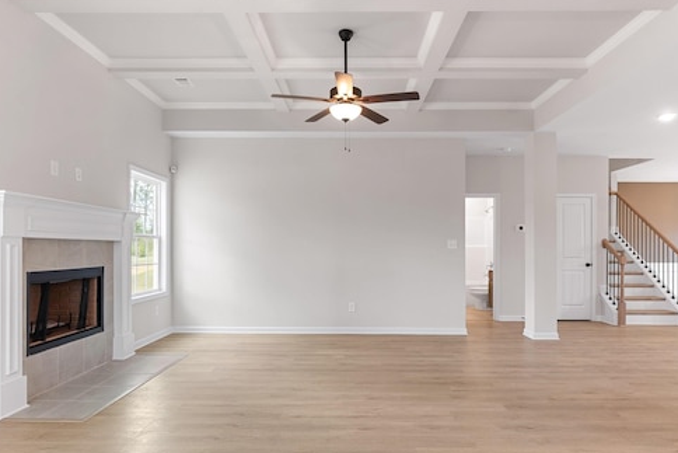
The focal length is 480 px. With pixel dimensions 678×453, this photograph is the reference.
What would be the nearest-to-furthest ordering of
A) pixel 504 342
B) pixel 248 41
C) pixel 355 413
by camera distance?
pixel 355 413 < pixel 248 41 < pixel 504 342

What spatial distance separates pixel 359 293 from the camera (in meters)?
6.66

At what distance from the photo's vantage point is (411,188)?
666 centimetres

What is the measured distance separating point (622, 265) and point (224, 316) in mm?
5958

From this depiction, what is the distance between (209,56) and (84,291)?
2604 millimetres

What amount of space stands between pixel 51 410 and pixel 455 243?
16.4ft

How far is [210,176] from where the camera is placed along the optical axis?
6.76 m

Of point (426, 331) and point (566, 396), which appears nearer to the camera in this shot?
point (566, 396)

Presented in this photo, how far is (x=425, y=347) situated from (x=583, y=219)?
13.0 ft

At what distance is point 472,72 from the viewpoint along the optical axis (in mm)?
4771

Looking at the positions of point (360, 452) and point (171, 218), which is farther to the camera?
point (171, 218)

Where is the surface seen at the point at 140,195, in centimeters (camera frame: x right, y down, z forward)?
(-252, -39, 613)

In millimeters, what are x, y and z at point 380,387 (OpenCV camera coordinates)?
(358, 1393, 4055)

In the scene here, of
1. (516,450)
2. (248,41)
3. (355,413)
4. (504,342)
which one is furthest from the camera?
(504,342)

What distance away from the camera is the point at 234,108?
248 inches

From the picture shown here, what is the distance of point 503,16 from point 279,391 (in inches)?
139

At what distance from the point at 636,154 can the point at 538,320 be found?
3.52m

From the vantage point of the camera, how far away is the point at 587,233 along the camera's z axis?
7814mm

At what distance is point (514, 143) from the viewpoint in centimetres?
691

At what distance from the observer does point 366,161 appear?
6.71m

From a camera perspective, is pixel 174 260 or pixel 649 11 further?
pixel 174 260

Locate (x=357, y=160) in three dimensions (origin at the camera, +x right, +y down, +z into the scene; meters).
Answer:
(0.27, -0.92, 6.72)

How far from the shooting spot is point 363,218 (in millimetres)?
6691
